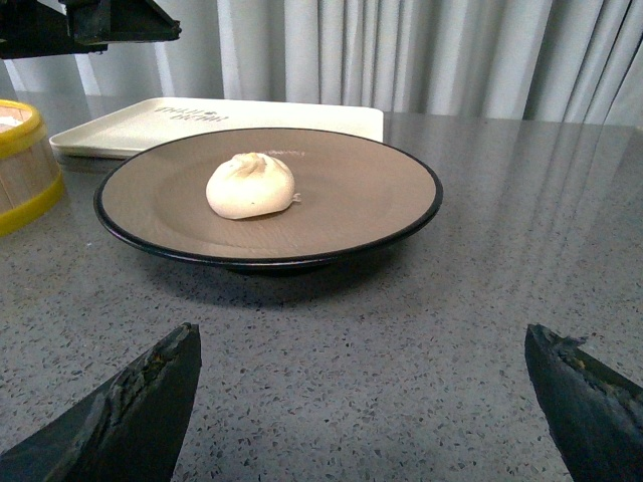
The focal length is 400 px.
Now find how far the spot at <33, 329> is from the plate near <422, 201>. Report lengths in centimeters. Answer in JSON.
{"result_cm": 23}
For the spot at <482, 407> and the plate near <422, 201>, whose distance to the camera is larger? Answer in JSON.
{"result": "plate near <422, 201>"}
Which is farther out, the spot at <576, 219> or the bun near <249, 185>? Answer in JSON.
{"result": "spot at <576, 219>"}
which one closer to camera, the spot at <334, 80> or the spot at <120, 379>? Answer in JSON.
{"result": "spot at <120, 379>"}
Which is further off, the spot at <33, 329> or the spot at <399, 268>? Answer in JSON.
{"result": "spot at <399, 268>"}
